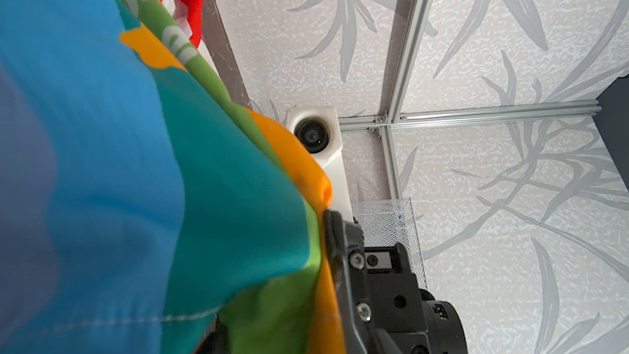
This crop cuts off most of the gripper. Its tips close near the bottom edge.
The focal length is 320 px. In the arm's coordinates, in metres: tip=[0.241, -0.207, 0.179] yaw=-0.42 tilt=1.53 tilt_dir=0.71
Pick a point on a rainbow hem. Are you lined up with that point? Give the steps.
Rainbow hem: pixel (287, 350)
Spot straight below the gripper: (273, 351)
Error right in the image ≈ -0.005 m, ignoring height (the point only appears right of the landing spot because of the viewpoint)
Error up in the image ≈ -0.001 m
Image right, in the arm's axes = (cos(yaw), sin(yaw)) = (cos(-0.42), sin(-0.42)) = (0.913, -0.408)
Image up, in the arm's axes = (-sin(yaw), cos(yaw)) = (0.408, 0.913)
Move = error right × image right + error up × image up = -0.005 × (0.913, -0.408) + (-0.001) × (0.408, 0.913) = (-0.005, 0.001) m
Goal = tip + move = (0.241, -0.207) + (-0.005, 0.001) = (0.236, -0.206) m
Length of the move = √((-0.005)² + 0.001²) = 0.005 m
Lined up (within 0.02 m)? 0.005 < 0.02, so yes
